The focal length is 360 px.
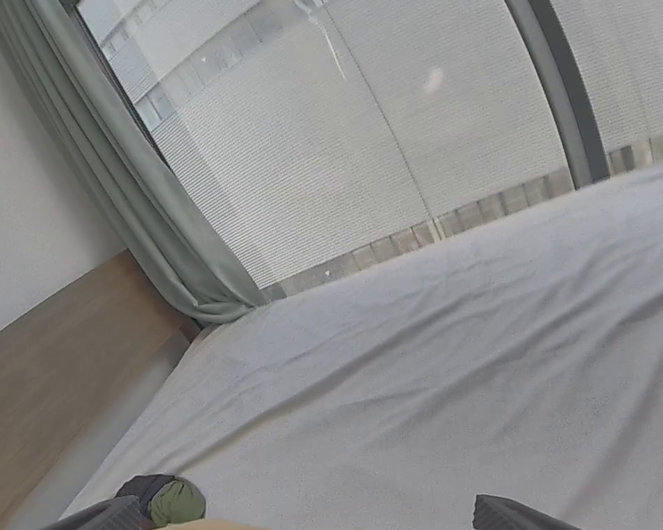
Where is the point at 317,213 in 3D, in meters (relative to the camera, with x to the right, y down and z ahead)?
(-0.054, -0.196, 1.374)

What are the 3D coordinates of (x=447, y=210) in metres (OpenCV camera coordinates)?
(0.413, -0.199, 1.274)

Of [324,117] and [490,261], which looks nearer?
[490,261]

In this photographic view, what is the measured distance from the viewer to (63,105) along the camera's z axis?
1133 millimetres

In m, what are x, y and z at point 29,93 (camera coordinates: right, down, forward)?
(-1.231, -0.771, 1.154)

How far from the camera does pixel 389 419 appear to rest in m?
0.541

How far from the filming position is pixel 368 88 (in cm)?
118.3

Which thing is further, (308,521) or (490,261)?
(490,261)

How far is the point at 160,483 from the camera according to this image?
0.571m

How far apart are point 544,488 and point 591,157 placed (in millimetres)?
1061

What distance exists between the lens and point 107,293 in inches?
46.18

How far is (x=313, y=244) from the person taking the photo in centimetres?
142.0

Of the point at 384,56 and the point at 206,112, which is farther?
the point at 206,112

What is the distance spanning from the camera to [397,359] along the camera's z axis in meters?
0.681

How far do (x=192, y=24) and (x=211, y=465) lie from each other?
1.458 meters

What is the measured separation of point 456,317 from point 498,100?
822 millimetres

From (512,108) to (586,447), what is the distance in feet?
3.644

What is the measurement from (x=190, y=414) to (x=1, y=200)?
1.012 m

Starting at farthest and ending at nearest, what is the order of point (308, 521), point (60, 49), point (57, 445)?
point (60, 49) > point (57, 445) > point (308, 521)

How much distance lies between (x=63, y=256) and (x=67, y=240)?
2.93 inches

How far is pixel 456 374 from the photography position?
563 millimetres

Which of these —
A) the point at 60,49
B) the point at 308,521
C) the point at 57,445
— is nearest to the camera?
the point at 308,521

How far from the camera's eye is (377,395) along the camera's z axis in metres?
0.608
